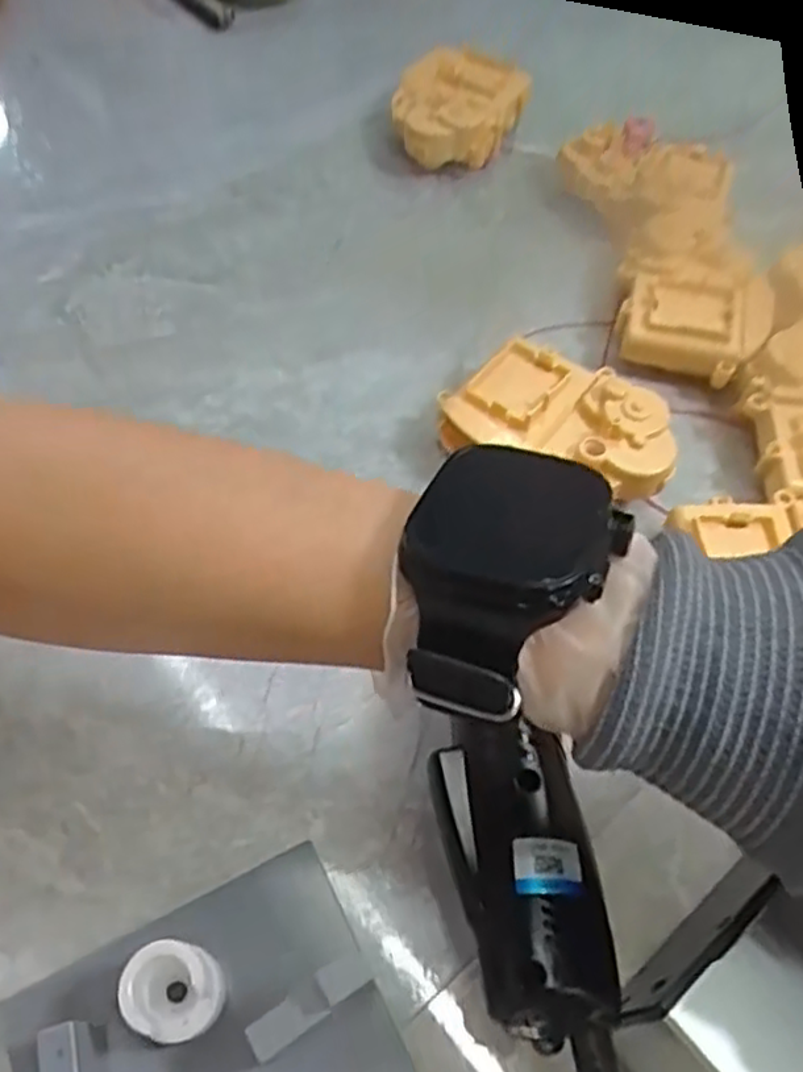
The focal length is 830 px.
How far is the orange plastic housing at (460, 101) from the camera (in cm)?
50.0
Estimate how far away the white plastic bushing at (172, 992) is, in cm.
24.7
